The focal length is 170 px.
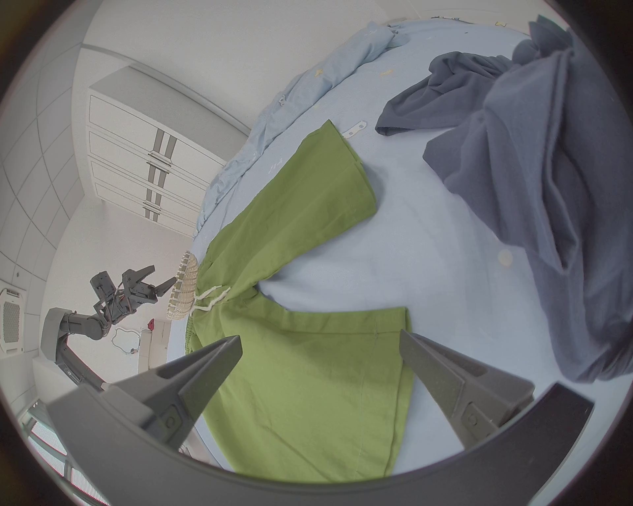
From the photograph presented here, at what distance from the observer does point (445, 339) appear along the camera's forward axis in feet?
0.267

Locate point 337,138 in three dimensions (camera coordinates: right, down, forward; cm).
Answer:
(3.4, -18.1, 23.7)

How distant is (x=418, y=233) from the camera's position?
11.6 cm

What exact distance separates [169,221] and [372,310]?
8.294 feet

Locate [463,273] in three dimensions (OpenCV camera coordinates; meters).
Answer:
(0.093, 0.013, 0.087)

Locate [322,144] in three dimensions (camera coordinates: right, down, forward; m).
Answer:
(0.011, -0.183, 0.256)

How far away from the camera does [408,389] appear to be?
3.02 inches

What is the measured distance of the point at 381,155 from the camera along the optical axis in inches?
6.65

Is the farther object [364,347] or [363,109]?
[363,109]

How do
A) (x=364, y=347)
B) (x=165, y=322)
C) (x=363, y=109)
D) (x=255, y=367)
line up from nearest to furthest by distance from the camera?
(x=364, y=347) → (x=255, y=367) → (x=363, y=109) → (x=165, y=322)

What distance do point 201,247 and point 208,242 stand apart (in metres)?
0.139

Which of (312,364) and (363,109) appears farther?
(363,109)

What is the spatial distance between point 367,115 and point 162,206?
2247 mm

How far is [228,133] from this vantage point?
122.6 centimetres

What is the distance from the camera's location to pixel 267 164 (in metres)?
0.446

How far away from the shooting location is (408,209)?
128mm

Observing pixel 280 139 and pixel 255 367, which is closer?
pixel 255 367

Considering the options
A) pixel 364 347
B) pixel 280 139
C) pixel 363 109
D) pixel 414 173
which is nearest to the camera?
pixel 364 347

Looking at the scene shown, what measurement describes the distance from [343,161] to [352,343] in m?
0.206

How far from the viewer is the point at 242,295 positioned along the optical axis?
23.1 cm

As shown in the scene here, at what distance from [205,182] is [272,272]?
161.6 cm

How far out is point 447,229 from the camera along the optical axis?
0.102 m

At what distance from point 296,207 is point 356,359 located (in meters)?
0.200
